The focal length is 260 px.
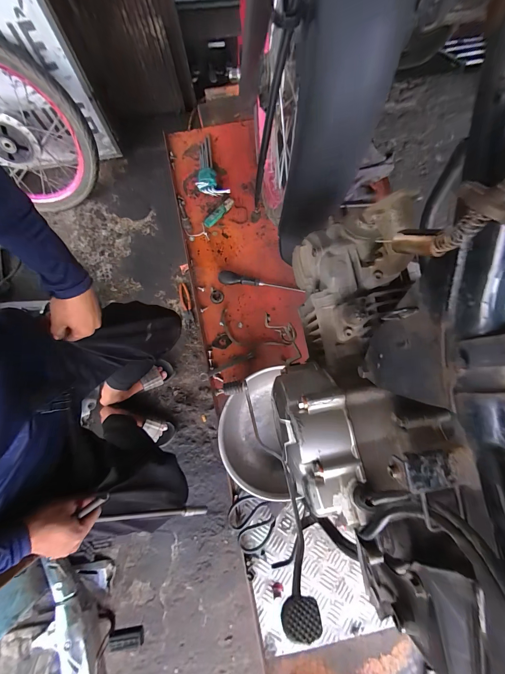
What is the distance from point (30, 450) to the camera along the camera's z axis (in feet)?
1.472

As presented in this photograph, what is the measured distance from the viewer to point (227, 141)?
30.94 inches

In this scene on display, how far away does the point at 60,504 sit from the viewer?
1.418ft

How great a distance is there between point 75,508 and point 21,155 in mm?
1190

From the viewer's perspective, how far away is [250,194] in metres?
0.738

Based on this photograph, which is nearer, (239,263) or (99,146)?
(239,263)

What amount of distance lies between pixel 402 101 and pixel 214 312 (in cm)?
157.4

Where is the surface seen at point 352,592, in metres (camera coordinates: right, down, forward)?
(0.210, 0.534, 0.553)

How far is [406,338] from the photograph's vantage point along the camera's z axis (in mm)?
222

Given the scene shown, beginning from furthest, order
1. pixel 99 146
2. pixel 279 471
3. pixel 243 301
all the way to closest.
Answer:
pixel 99 146 → pixel 243 301 → pixel 279 471

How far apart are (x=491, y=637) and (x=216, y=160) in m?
0.956

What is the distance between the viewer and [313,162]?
1.236ft

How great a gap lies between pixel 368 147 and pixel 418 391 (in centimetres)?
30.7

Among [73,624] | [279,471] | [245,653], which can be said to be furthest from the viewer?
[245,653]

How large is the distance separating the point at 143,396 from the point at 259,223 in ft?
2.488

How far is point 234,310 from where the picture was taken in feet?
2.238

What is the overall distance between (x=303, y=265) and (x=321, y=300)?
0.056 metres

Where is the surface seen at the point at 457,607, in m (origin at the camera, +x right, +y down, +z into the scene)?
(0.168, 0.221, 0.217)

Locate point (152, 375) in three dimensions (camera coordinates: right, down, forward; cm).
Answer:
(-37.6, 14.4, 99.1)

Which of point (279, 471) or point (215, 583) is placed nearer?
point (279, 471)

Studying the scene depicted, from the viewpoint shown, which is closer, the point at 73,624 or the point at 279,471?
the point at 279,471

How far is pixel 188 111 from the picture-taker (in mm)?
1218

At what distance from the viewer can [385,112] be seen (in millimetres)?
1296
